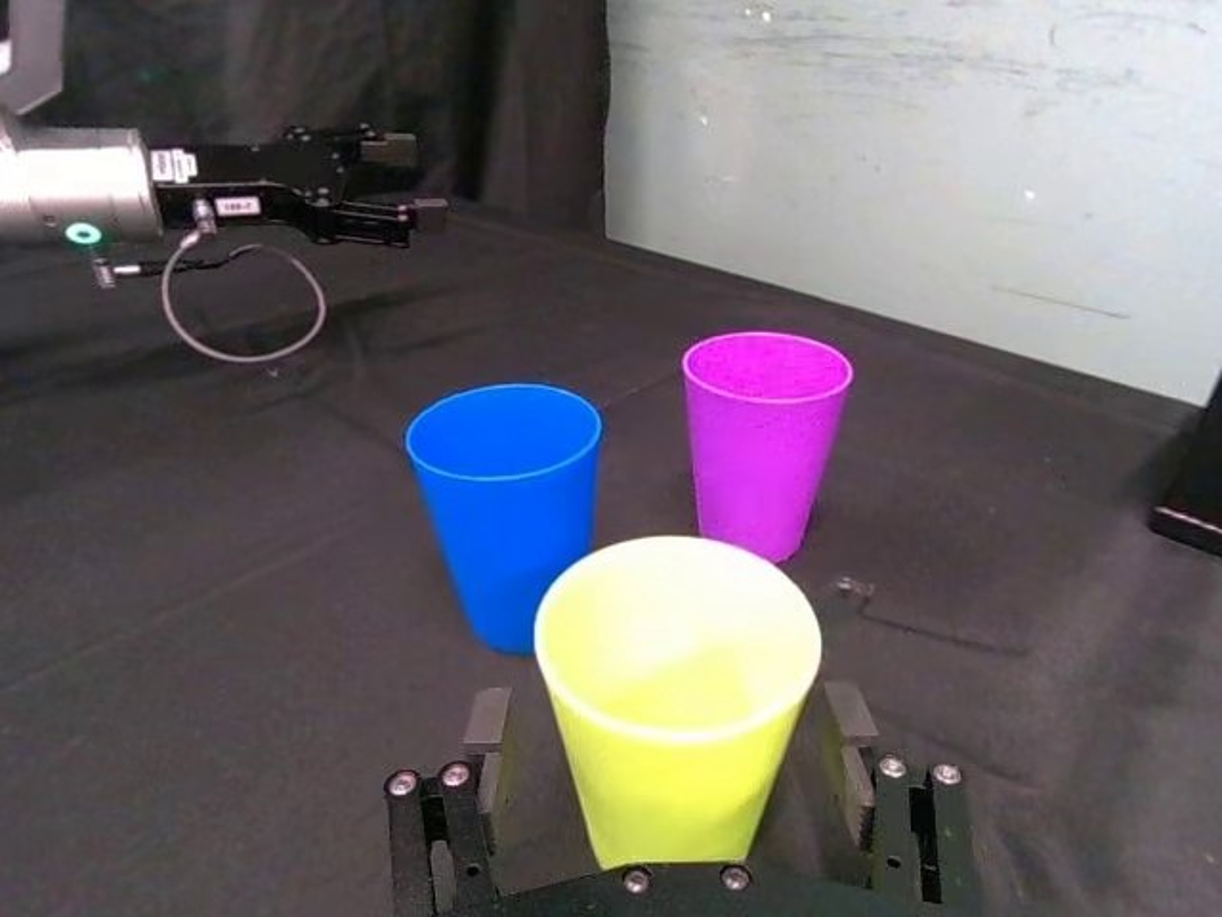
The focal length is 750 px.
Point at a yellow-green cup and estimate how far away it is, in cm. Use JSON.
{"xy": [676, 644], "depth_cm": 19.9}
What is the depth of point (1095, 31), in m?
0.59
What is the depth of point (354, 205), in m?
0.41
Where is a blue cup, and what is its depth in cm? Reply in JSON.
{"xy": [503, 457], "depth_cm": 28.3}
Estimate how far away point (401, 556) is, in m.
0.32
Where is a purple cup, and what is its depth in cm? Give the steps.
Position in the image: (757, 467)
Endpoints: (687, 419), (827, 460)
Size in pixels = √((827 − 687)² + (460 − 419)²) = 146 px
Real size ≈ 5.5 cm
Depth = focal length × real size / size in pixels = 750 × 5.5 / 146 = 28.3 cm
